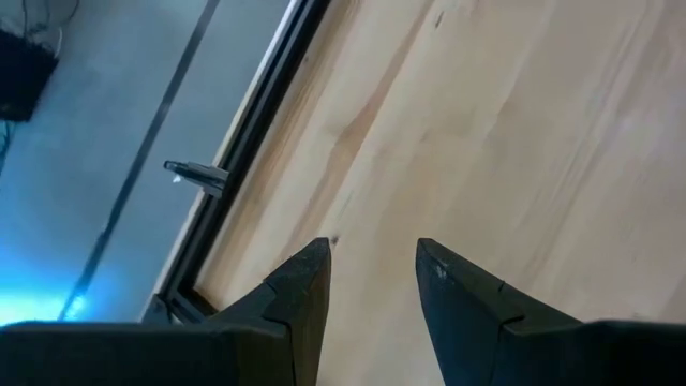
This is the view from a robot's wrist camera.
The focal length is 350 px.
Q1. Relative to my fingertips, how far to the side is the black frame rail?
A1. 16.5 cm to the left.

Q2. Robot, how far forward along the approach axis is the black frame rail from your fingertips?
A2. Roughly 17.1 cm.

